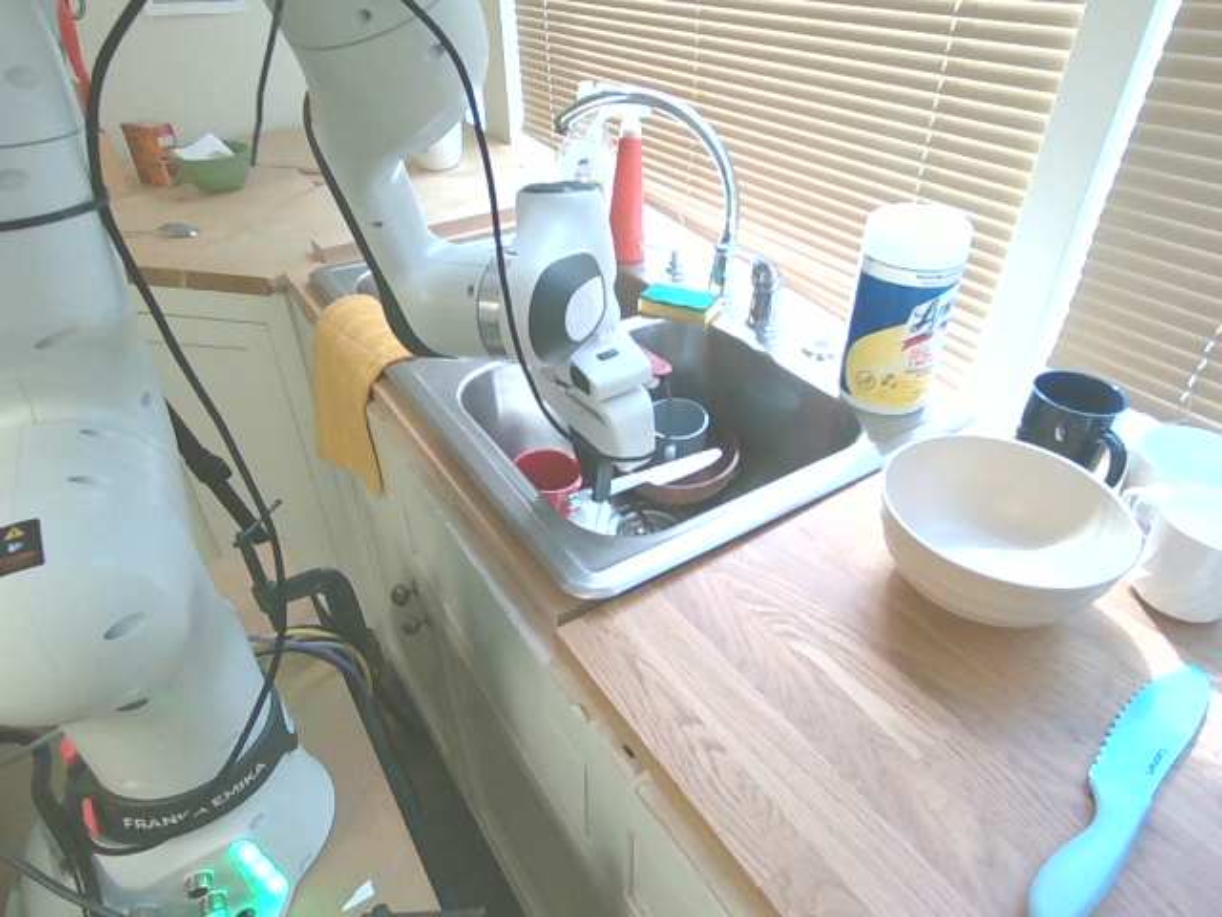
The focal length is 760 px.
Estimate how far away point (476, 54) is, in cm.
44.6
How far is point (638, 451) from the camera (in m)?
0.71
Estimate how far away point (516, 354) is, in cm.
61.1
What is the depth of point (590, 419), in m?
0.74
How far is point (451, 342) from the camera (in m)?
0.63
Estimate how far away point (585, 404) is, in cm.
74.3
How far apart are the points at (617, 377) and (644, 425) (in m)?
0.06
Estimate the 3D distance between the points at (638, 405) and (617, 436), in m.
0.03
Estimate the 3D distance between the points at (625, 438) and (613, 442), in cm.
1.2
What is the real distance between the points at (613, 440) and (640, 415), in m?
0.03
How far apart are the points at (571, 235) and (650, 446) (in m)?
0.21
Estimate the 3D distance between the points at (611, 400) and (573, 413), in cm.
9.1
